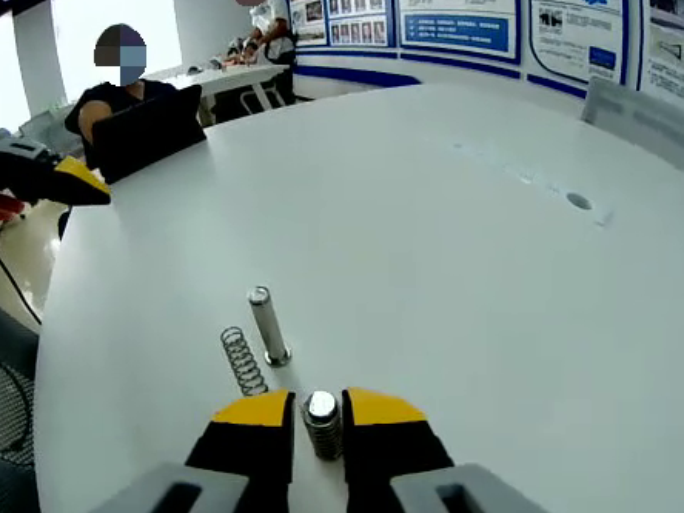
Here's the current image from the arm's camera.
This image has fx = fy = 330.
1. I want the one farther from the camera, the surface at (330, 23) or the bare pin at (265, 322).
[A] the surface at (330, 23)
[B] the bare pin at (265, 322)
A
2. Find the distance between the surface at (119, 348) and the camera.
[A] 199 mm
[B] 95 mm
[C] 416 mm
A
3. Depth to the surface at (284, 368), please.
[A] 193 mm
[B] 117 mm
A
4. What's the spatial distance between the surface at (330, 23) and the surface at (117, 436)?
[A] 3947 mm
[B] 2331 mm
A
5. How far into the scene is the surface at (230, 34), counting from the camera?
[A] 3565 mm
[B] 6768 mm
A
